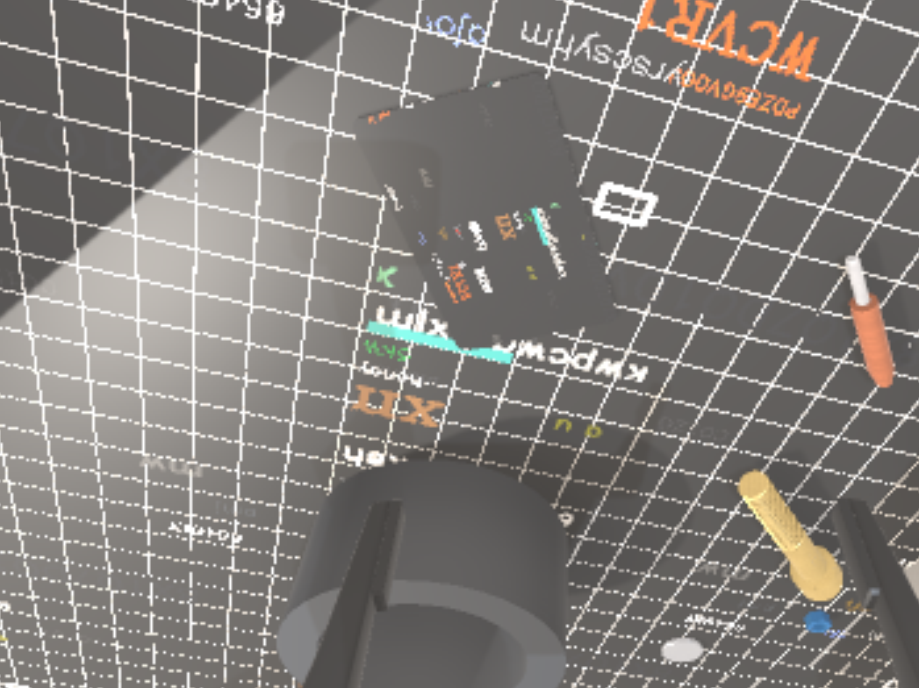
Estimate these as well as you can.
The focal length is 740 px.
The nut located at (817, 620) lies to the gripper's right.
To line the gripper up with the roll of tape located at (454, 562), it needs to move 1.8 in left.
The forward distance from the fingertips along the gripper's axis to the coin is 3.6 in.
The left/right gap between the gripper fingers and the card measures 1.2 in left.
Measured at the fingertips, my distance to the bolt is 6.6 in.
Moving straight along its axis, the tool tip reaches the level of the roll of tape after 2.1 in.
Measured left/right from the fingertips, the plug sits 3.3 in right.
